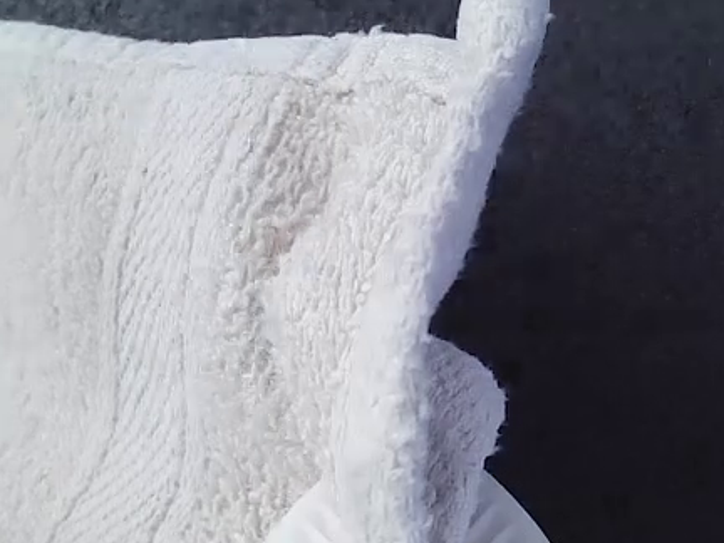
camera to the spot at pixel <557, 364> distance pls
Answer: 14.3 cm.
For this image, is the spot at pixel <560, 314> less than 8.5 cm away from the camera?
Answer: No.
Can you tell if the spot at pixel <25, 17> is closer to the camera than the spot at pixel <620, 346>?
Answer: No.
